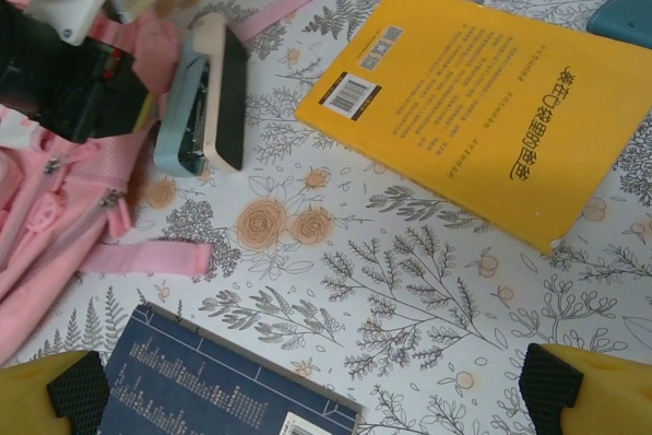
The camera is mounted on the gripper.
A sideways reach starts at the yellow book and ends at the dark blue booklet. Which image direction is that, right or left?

Left

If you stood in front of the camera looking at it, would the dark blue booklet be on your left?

No

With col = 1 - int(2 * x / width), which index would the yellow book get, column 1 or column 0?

Column 0

